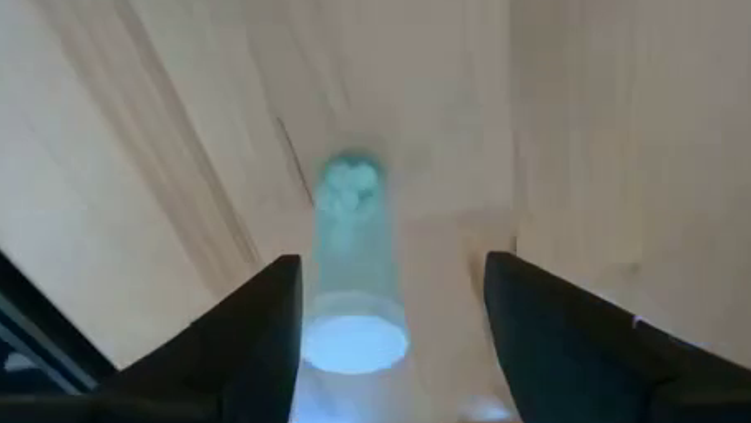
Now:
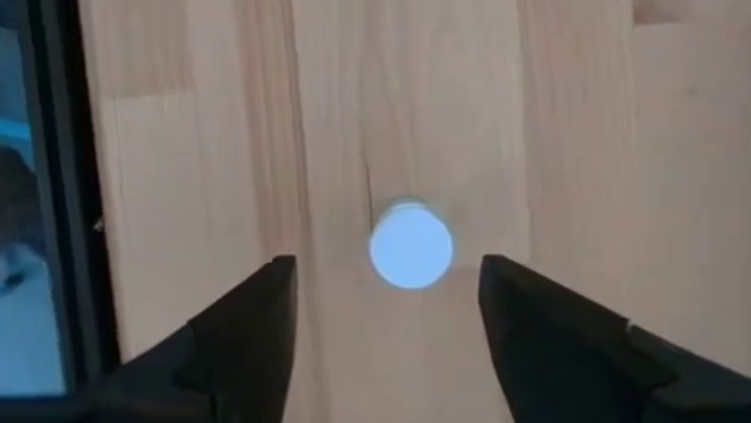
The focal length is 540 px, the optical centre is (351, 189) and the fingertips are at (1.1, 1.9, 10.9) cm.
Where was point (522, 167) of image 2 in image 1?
[503, 102]
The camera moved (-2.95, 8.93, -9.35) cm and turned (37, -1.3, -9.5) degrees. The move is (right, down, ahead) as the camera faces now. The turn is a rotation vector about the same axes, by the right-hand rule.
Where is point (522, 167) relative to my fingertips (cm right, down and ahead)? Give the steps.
Match in image 1: (503, 102)
Lens distortion: small
Without the rotation = (503, 102) rotated by (-37, 1.3, 9.5) degrees = (520, 507)
Shift in y = 507 - 167 = 340 px
Pixels from centre = 507 - 189 = 318 px
Depth = (focal length · move down - pixels from centre · move ahead) / shift = (540 · 8.93 - 318 · (-9.35)) / 340 = (4822.2 - (-2973.3)) / 340 = 7795.5 / 340 = 22.9 cm
Right of the camera = (x - centre x) · depth / focal length = (522 - 351) · 22.9 / 540 = 7.3 cm
Down from the camera = (y - centre y) · depth / focal length = (167 - 189) · 22.9 / 540 = -0.9 cm
From the fingertips = (right, down, depth) - fingertips = (7.3, -0.9, 22.9) - (1.1, 1.9, 10.9) = (6.2, -2.8, 12.0) cm
If I closed now, would that point be between the fingertips? no
